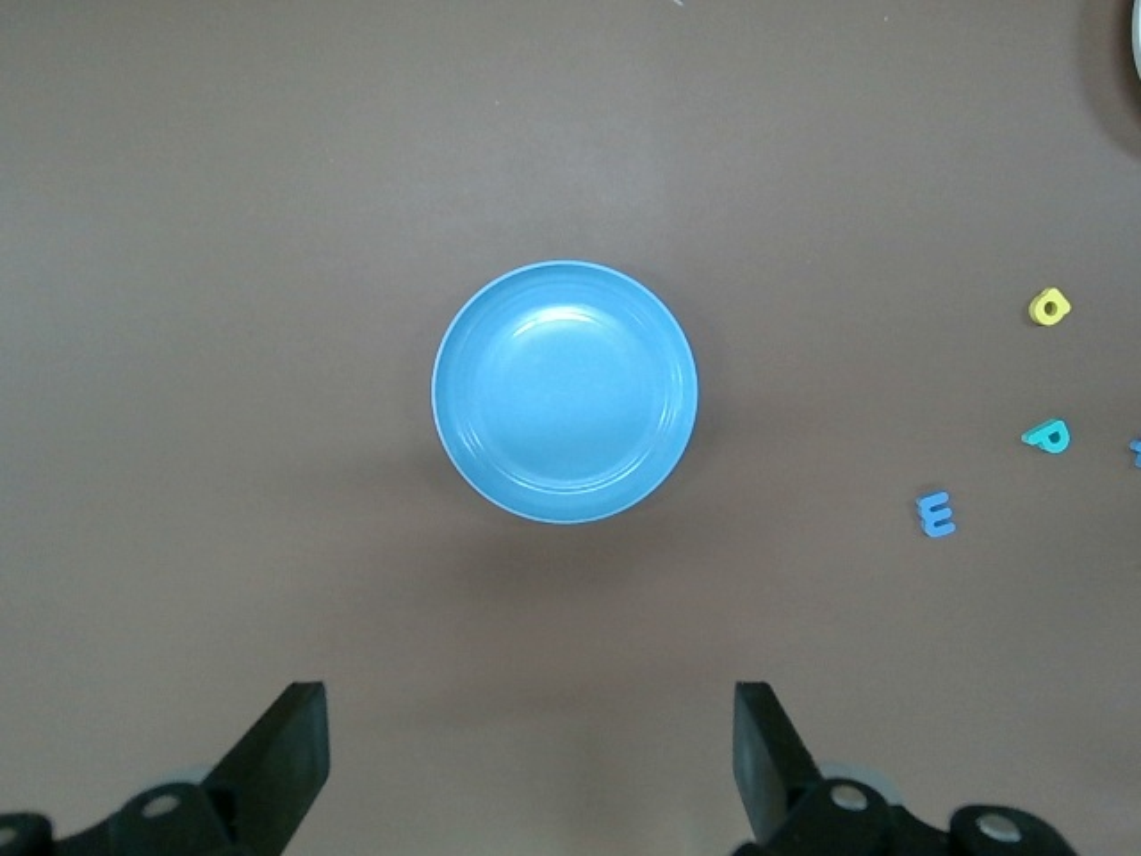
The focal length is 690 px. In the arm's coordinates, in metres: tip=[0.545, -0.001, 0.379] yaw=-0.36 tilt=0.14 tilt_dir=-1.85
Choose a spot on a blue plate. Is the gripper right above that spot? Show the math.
Blue plate: pixel (564, 378)
Going straight down, the gripper lands at: (556, 405)
Gap right in the image ≈ 0.006 m
Gap up in the image ≈ 0.020 m
Image right, in the arm's axes = (cos(yaw), sin(yaw)) = (cos(-0.36), sin(-0.36)) = (0.936, -0.352)
Image up, in the arm's axes = (-sin(yaw), cos(yaw)) = (0.352, 0.936)
Move = gap right × image right + gap up × image up = 0.006 × (0.936, -0.352) + 0.020 × (0.352, 0.936) = (0.013, 0.017) m
Goal = tip + move = (0.545, -0.001) + (0.013, 0.017) = (0.558, 0.016) m
Length of the move = √(0.013² + 0.017²) = 0.021 m
Lined up (within 0.02 m)? 0.021 ≥ 0.02, so no
